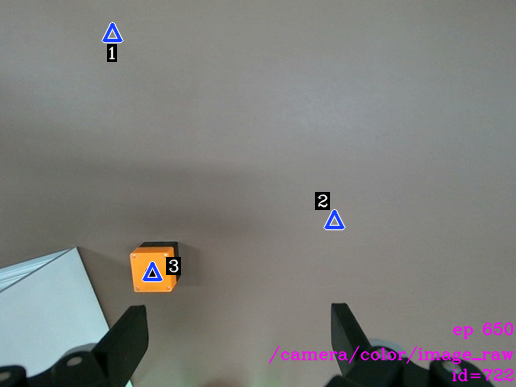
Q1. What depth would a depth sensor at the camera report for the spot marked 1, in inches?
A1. approx. 21.8 in

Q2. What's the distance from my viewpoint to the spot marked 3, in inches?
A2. approx. 23.0 in

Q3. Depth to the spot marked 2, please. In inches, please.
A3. approx. 23.8 in

